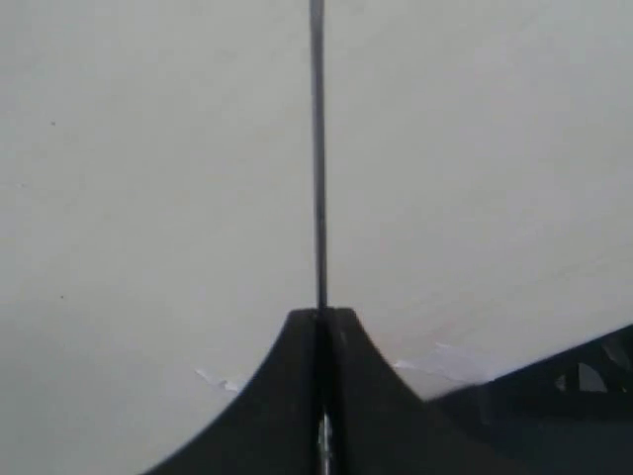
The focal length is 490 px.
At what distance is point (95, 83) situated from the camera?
9.04 inches

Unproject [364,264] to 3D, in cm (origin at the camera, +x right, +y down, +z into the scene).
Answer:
(2.5, 2.4, 23.8)

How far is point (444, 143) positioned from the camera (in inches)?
8.21

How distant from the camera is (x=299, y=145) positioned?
22.2cm

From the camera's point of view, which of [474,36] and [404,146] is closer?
[474,36]

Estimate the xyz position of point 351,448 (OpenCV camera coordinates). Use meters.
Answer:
(0.005, 0.030, 0.064)

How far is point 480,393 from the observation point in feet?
0.829

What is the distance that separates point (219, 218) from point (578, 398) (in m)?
0.198

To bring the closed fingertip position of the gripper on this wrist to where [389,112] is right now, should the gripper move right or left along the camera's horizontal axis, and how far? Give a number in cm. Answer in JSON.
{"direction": "right", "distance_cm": 3.0}

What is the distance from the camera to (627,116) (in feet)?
0.627

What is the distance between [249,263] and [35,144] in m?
0.124

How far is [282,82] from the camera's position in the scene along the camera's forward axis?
8.34 inches

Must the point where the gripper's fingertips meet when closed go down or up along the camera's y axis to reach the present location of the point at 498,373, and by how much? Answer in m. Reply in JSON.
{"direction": "down", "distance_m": 0.047}

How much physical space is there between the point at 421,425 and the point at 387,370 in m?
0.017

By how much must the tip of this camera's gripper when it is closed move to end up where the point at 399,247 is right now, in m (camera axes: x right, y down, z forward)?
(0.039, -0.016, 0.112)

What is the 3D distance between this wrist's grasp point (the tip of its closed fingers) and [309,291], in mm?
131

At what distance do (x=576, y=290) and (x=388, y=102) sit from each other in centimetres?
12.0

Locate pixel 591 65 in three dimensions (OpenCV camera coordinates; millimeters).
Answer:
(105, -57, 187)

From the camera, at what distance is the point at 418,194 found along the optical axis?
219mm

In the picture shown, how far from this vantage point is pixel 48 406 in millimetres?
326

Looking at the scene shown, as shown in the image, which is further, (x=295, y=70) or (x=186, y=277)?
(x=186, y=277)

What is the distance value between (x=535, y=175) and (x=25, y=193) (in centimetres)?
25.3

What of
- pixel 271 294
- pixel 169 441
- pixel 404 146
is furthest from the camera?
pixel 169 441

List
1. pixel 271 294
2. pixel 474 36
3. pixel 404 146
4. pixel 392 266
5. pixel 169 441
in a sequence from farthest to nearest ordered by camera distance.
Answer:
pixel 169 441, pixel 271 294, pixel 392 266, pixel 404 146, pixel 474 36

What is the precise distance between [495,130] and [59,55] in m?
0.198

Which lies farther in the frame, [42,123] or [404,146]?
[42,123]

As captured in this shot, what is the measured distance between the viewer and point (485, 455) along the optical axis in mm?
61
